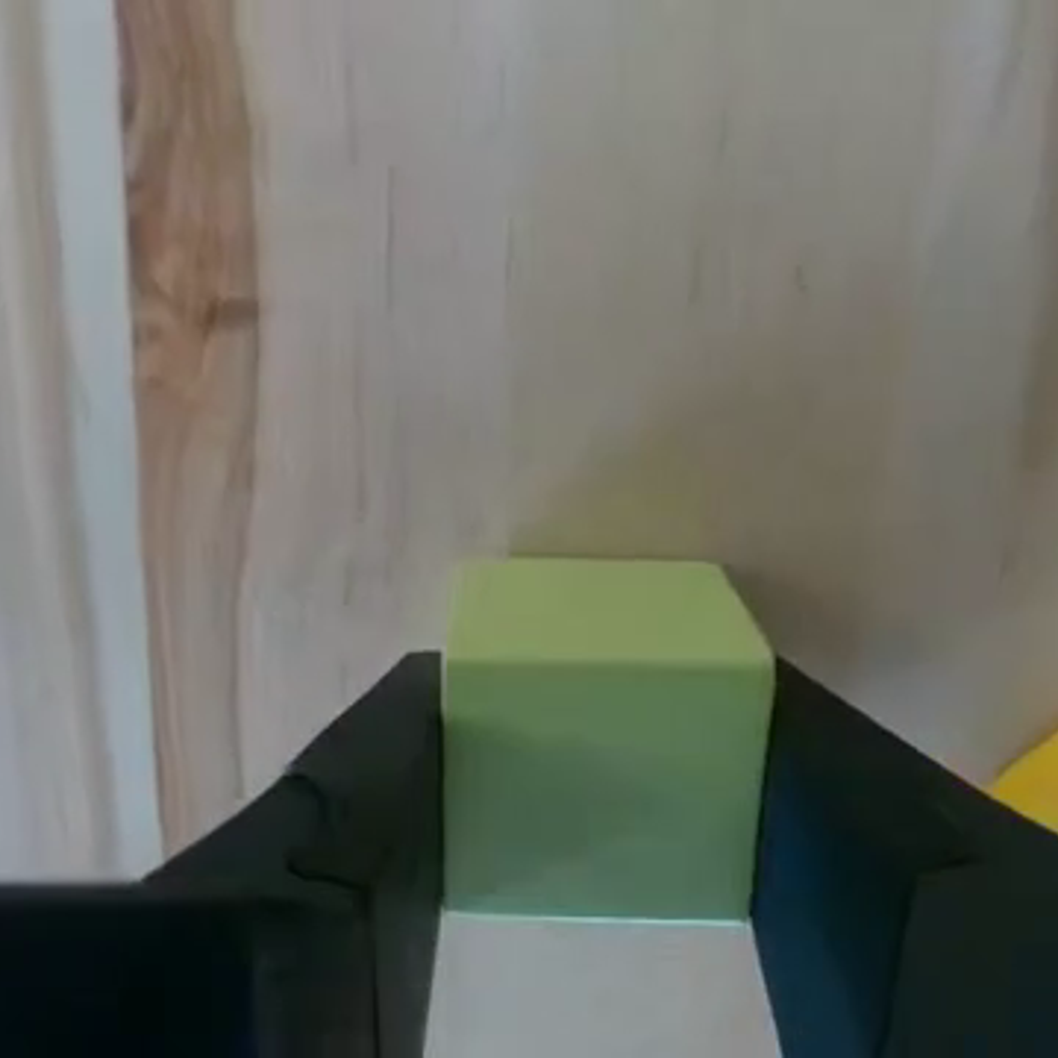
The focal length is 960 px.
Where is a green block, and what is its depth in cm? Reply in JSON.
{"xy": [606, 671], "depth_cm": 8.7}
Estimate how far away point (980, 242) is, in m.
0.101
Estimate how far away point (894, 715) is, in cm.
11.7
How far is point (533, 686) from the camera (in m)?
0.087
